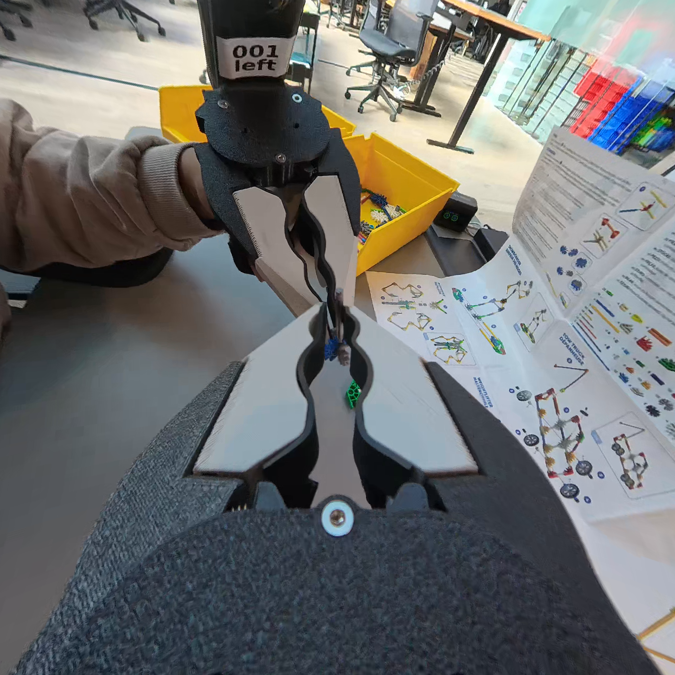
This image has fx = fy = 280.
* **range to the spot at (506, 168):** 121.0 in.
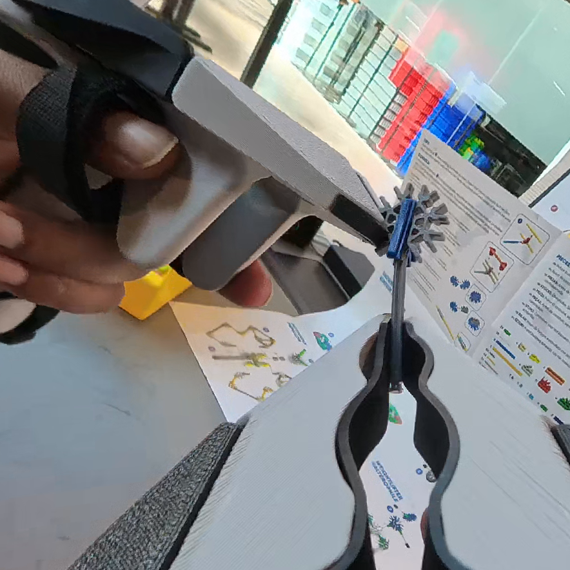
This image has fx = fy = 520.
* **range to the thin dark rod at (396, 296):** 5.3 in.
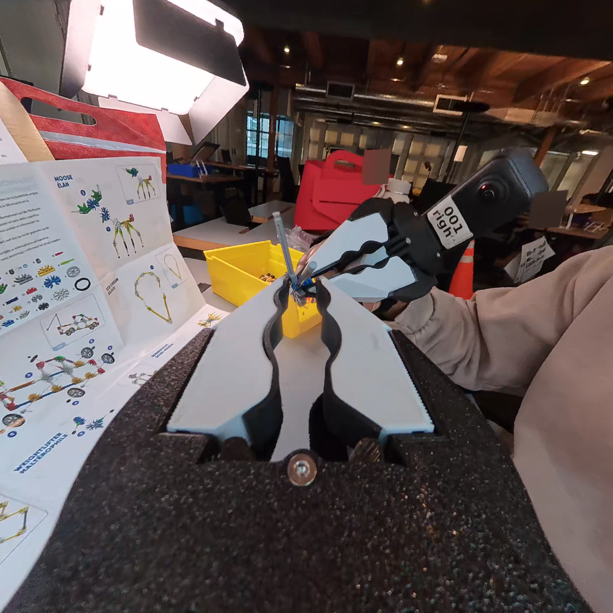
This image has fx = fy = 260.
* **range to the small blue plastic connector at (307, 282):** 6.2 in.
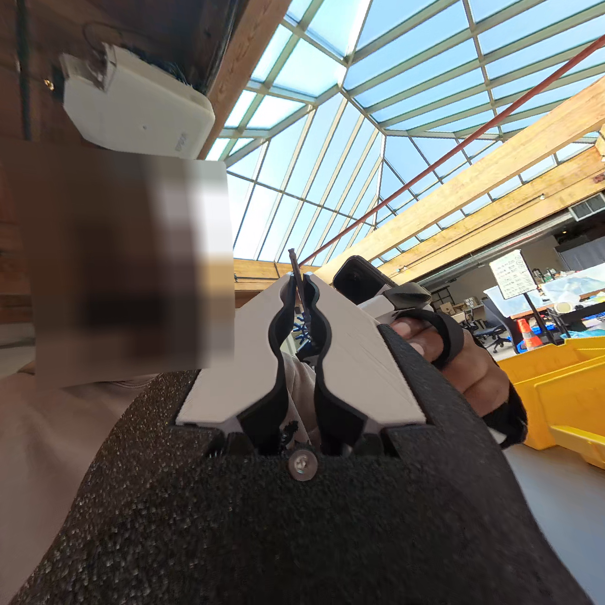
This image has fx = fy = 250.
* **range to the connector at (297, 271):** 5.5 in.
